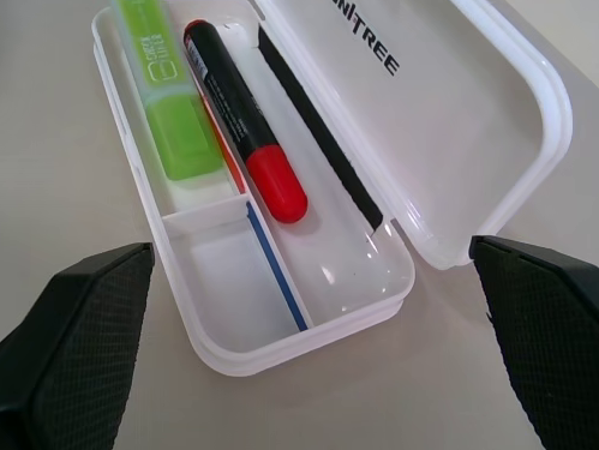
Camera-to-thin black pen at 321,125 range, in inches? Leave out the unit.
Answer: 8.9
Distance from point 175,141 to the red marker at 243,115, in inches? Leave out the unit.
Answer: 1.3
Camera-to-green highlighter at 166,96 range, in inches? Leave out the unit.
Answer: 8.6
